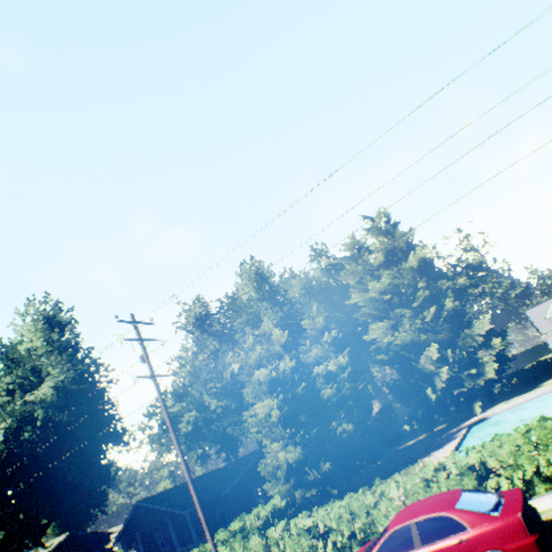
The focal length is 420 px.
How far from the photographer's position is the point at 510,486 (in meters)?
11.1

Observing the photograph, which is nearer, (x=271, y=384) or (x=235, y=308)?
(x=271, y=384)

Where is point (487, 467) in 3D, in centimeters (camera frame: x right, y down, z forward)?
(645, 590, 1222)

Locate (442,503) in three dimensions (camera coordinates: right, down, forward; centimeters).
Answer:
(355, 489, 849)

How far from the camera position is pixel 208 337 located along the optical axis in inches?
2108

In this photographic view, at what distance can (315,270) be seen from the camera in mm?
73423

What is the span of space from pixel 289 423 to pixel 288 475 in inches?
132

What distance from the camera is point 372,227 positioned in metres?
49.8

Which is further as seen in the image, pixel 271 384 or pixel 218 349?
pixel 218 349

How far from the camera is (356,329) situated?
7602 centimetres

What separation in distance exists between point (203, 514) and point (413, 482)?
7.88 meters

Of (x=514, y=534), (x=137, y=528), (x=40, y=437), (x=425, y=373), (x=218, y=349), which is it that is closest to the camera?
(x=514, y=534)

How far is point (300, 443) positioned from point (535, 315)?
56715mm

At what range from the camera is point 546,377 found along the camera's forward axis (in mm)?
45094

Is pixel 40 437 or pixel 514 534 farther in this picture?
pixel 40 437

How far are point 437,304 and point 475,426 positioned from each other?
50.4 ft

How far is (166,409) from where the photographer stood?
54.9 ft

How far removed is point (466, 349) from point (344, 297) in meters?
31.6

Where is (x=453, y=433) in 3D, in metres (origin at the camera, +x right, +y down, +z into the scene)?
(14.91, 13.43, 34.13)

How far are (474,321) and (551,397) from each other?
10.2m

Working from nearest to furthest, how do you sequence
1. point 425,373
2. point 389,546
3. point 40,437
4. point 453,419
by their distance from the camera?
point 389,546, point 40,437, point 425,373, point 453,419

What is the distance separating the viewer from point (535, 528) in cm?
751

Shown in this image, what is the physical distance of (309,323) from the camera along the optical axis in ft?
140
